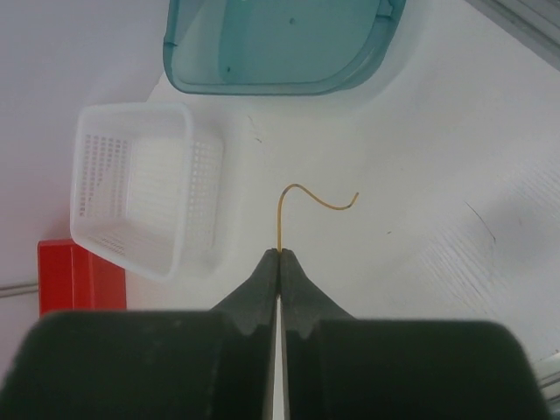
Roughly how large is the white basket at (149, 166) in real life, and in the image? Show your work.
Physical size ≈ 26.3 cm
Edges: (136, 272), (153, 103)
Size in the image = √((153 − 136)² + (272 − 103)²) = 170 px
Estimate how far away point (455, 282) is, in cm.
36.9
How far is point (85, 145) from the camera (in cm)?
66.9
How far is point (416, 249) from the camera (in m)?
0.393
